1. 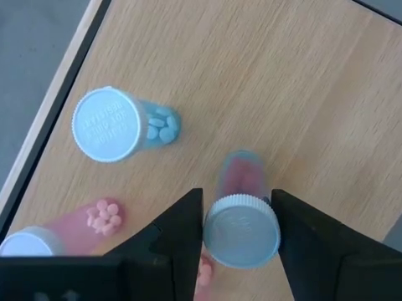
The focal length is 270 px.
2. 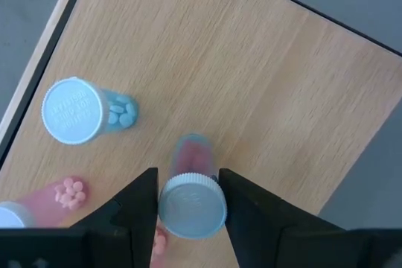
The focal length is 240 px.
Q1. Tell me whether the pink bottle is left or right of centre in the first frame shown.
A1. Left

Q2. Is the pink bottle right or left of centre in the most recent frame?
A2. Left

